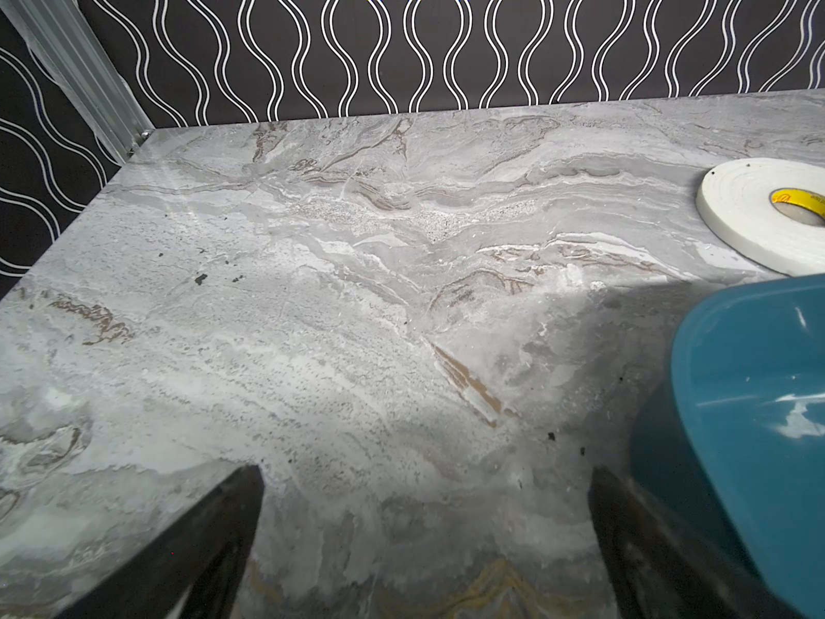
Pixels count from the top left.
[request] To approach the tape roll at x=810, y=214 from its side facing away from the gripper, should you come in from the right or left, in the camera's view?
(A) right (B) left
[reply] A
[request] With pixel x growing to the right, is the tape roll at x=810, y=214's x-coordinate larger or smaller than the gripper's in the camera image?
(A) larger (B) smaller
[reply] A
